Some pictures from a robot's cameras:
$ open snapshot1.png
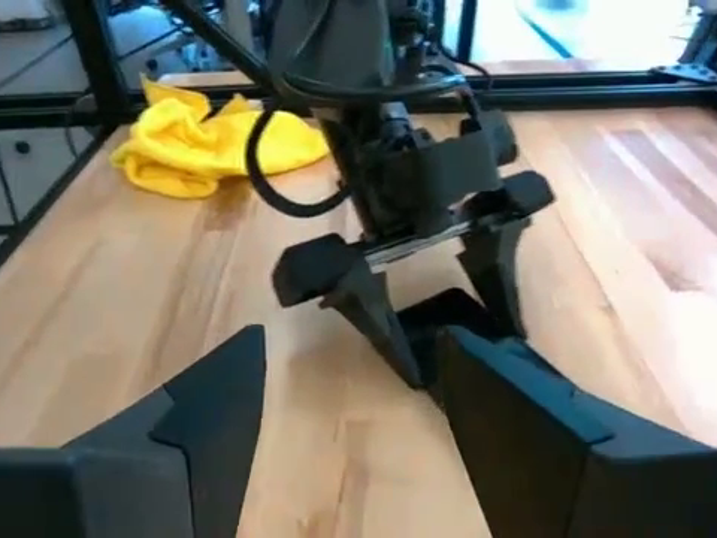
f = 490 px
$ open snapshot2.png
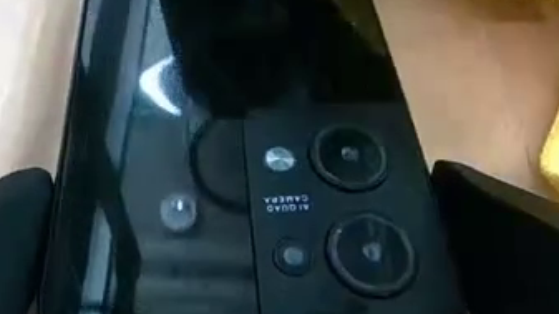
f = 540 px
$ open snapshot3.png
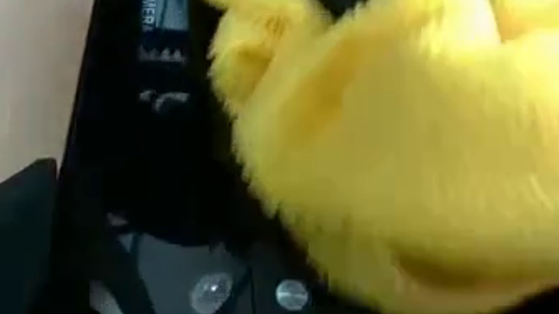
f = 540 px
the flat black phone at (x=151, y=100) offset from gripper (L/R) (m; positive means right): -0.022
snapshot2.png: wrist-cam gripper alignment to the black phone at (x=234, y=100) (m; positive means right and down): [-0.005, -0.020]
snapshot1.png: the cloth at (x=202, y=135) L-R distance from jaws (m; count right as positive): -0.130
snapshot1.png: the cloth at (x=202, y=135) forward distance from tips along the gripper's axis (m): 0.422
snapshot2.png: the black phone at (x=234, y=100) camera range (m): 0.102
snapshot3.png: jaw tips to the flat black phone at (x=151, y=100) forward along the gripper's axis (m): 0.016
